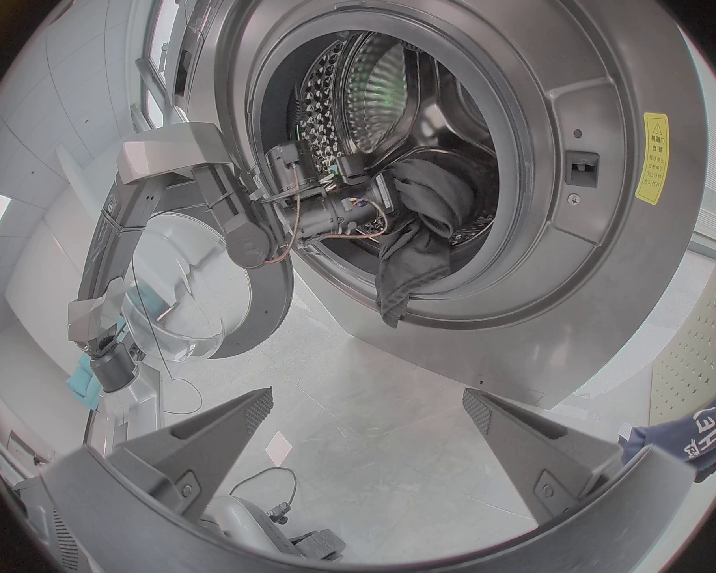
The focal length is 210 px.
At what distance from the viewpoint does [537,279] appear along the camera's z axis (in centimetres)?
14.2

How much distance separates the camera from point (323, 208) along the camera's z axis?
21.3 cm

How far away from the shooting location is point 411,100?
0.297 metres

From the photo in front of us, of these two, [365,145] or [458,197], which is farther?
[365,145]

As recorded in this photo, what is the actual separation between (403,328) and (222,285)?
0.348 metres

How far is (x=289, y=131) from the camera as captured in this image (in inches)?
9.53

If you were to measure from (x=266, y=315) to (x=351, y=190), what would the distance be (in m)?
0.321

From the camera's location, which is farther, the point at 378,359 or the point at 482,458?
the point at 378,359

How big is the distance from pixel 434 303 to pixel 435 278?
0.045 m

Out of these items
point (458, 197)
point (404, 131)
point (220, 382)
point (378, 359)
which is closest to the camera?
point (458, 197)

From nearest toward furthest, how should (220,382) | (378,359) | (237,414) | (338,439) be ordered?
(237,414) < (338,439) < (378,359) < (220,382)

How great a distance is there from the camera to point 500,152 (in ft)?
0.322

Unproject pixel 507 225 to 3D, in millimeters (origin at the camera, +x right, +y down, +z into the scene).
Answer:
(113, -47, 130)

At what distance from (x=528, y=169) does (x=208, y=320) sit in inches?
20.57

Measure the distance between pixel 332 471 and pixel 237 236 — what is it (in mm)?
544

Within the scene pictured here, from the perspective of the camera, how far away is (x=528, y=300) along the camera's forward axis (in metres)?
0.162

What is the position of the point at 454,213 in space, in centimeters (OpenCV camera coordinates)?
(10.2, -7.8, 19.9)

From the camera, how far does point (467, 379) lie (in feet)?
1.271

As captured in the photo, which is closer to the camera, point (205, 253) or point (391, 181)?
point (391, 181)

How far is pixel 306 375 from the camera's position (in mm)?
633

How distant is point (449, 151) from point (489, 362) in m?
0.394

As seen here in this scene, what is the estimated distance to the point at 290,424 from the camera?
0.527m

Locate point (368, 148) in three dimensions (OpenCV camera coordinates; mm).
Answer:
(26, -347, 455)
